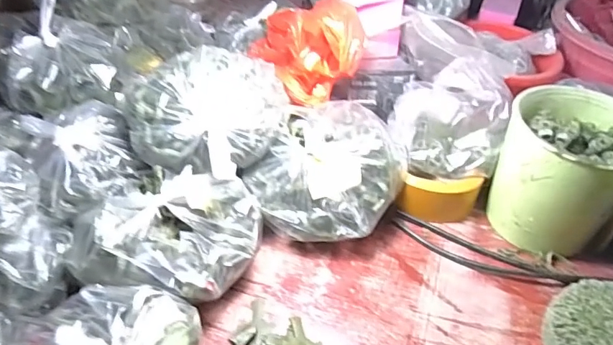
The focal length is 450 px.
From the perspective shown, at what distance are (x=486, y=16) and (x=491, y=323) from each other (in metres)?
0.439

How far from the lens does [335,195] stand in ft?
1.287

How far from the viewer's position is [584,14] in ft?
1.976

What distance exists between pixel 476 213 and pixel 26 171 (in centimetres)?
40.8

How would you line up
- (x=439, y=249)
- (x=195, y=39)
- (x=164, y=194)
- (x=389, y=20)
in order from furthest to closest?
(x=195, y=39) → (x=389, y=20) → (x=439, y=249) → (x=164, y=194)

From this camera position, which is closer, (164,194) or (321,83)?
(164,194)

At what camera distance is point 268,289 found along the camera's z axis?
0.387 meters

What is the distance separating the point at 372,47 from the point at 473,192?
19.4 centimetres

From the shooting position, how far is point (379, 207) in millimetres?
400

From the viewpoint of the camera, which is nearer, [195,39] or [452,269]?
[452,269]

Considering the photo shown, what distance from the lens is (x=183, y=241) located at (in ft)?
1.116

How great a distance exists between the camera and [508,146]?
1.355 feet

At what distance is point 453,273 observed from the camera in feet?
1.334

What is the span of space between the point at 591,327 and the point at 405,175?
19.1 cm

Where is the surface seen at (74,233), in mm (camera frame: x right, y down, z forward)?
(-182, 47, 355)

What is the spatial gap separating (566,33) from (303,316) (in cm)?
49.9

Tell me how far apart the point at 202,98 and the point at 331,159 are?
120 mm

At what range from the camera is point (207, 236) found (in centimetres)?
35.8

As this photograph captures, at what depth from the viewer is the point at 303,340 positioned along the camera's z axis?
34.2 centimetres

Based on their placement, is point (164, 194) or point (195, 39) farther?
point (195, 39)

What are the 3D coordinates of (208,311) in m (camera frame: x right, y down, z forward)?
(-0.079, 0.112, 0.367)

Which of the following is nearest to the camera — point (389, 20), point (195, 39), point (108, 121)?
point (108, 121)

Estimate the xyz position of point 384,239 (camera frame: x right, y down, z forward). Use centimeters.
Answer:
(7.4, 6.4, 43.3)
